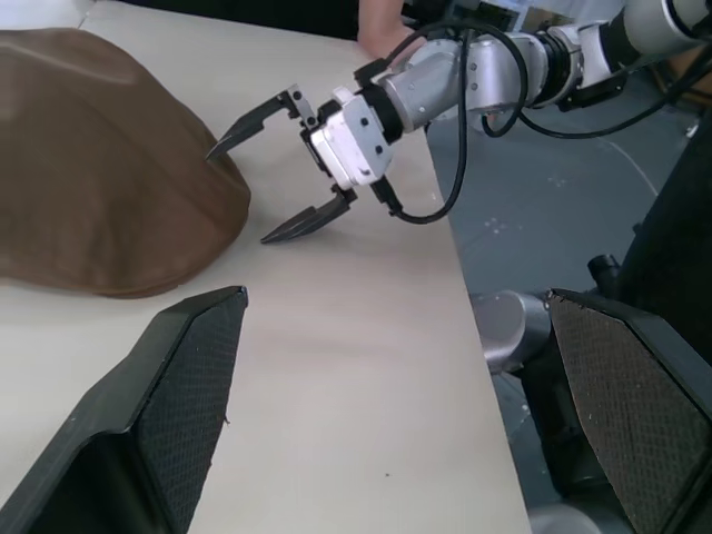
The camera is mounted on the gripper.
So how much further back is the surface at [21, 287] than the surface at [639, 345], then in centimetres? Answer in a sentence. The surface at [21, 287] is 20.6 centimeters farther back.
So how much further back is the surface at [305, 135] than the surface at [693, 477], then in centimetres? Answer in a sentence. The surface at [305, 135] is 25.0 centimeters farther back.
So how much further back is the surface at [520, 70] than the surface at [62, 187], then in centimetres? Answer in a sentence. The surface at [520, 70] is 5.9 centimeters farther back.
what depth is the surface at [620, 50] at
In centimetres, please. Answer in a sentence. The depth is 33.9 centimeters.
Roughly how far is the surface at [62, 187] from the surface at [639, 345] in the actual scene in centimetres? Tell me briefly. Somewhere around 30.1 centimeters.
